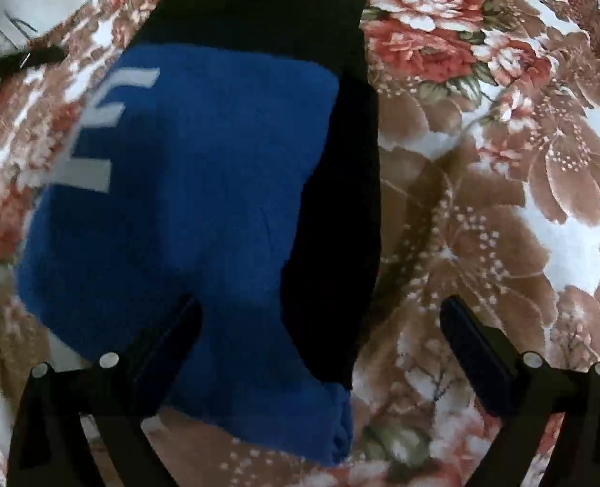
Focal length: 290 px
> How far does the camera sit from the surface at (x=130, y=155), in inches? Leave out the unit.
5.7
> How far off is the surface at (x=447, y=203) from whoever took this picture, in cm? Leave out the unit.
19.6
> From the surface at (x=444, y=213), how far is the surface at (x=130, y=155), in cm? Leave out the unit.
21.2
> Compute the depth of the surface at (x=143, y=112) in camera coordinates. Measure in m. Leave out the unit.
0.154
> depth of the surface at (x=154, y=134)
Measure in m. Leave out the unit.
0.148
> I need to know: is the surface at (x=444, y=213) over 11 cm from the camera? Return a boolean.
True
